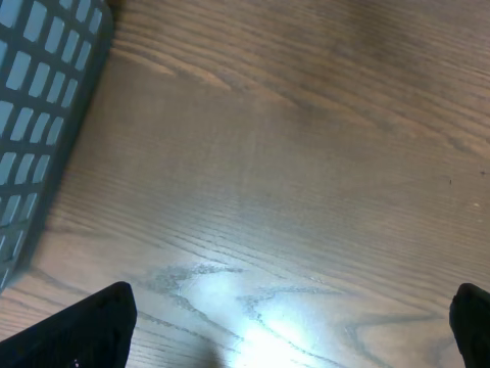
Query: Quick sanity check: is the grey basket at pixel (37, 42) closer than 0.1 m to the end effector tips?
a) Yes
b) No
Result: b) No
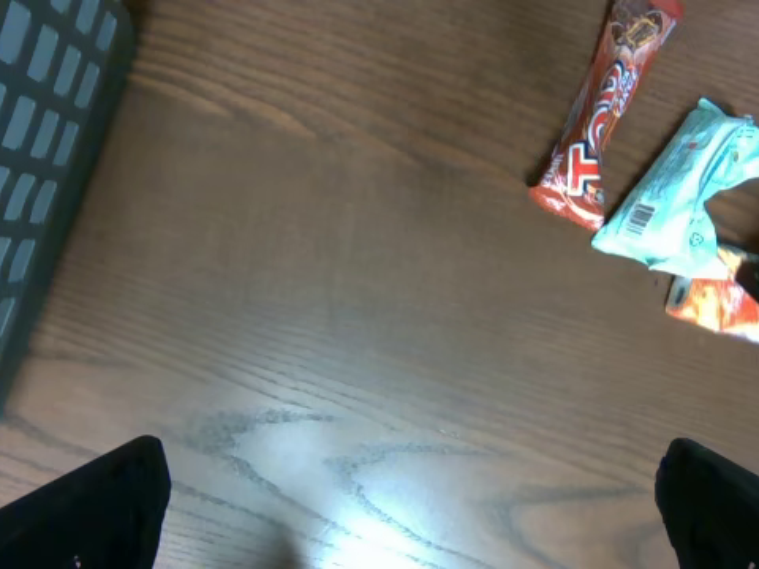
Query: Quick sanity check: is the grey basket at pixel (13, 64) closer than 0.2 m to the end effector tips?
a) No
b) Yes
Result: a) No
